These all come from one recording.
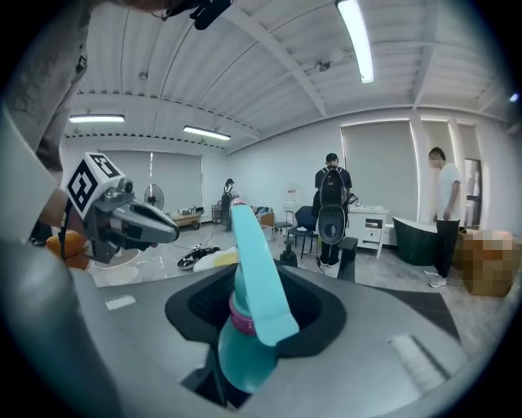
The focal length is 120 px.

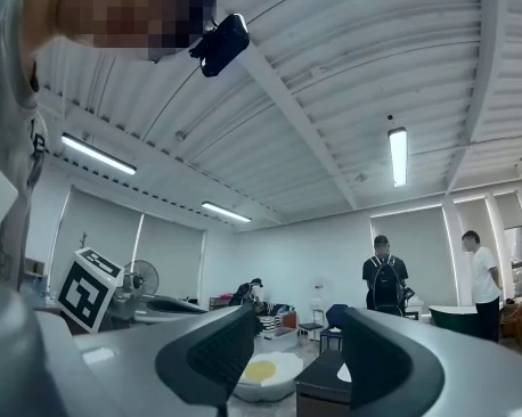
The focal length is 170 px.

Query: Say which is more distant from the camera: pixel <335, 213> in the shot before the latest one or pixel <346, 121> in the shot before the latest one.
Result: pixel <346, 121> in the shot before the latest one
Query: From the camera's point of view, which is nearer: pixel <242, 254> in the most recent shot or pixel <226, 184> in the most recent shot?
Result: pixel <226, 184> in the most recent shot
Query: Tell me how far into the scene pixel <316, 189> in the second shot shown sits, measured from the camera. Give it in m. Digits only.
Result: 3.02
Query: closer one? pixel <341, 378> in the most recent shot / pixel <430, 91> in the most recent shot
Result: pixel <341, 378> in the most recent shot
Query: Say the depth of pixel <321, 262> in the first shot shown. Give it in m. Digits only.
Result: 1.61
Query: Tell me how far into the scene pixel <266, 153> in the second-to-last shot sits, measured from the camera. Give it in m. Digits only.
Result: 3.34
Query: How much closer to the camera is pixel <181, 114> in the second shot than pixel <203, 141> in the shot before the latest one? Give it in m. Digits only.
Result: 1.82
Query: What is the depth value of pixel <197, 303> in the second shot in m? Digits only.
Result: 4.16
